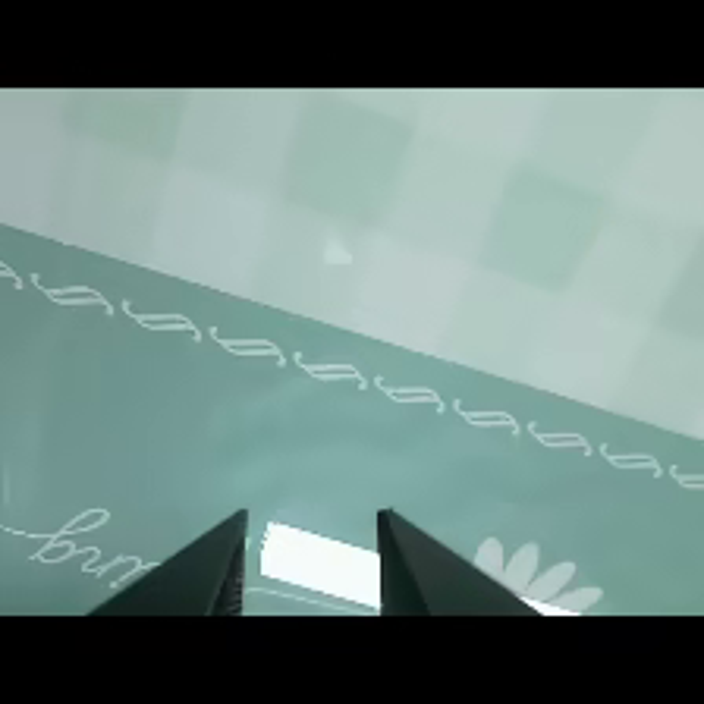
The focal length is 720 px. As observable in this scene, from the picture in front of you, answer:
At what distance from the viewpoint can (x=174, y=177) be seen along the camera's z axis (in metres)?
0.26

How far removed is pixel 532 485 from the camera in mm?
329

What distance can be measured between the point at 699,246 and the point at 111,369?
9.38 inches

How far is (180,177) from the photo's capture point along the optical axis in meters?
0.26

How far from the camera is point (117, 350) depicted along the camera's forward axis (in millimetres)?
293

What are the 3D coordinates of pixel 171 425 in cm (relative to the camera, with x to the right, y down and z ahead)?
(-5.7, 1.4, 30.8)

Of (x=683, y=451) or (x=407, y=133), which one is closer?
(x=407, y=133)

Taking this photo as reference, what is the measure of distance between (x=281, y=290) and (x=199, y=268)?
0.108 ft

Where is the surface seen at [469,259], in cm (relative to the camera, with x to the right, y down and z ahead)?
(6.4, -5.2, 28.2)

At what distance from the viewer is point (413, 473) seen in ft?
1.06

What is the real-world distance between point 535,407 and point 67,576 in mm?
228

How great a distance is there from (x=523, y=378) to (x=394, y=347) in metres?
0.06

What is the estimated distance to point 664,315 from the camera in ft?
0.97

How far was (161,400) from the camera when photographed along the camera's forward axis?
303 mm

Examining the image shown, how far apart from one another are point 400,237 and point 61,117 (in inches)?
5.11

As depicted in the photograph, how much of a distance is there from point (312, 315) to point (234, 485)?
8.7cm

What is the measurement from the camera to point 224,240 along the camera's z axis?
27.5 cm

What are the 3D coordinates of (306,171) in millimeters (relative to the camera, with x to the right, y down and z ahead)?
(0, -81, 265)

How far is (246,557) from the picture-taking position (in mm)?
340

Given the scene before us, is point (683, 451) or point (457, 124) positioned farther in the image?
point (683, 451)

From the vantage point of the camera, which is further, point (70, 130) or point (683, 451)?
point (683, 451)
